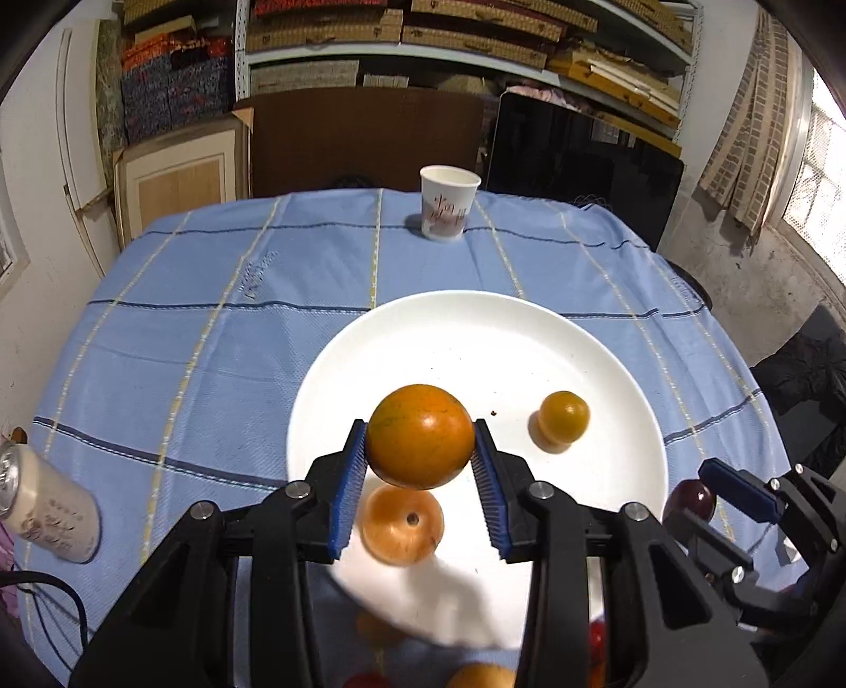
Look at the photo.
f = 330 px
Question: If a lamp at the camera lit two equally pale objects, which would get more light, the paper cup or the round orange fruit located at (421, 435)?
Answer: the round orange fruit

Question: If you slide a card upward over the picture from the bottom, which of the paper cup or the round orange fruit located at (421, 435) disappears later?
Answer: the paper cup

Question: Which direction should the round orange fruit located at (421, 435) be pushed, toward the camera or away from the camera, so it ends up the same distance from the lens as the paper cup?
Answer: away from the camera

